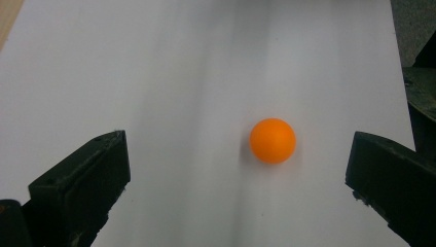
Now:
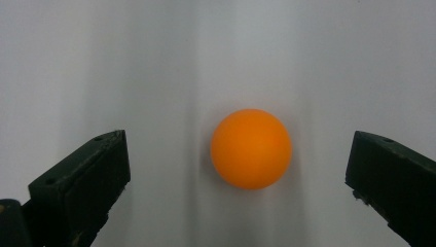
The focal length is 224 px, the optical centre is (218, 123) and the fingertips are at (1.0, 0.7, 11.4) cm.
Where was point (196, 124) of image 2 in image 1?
[236, 128]
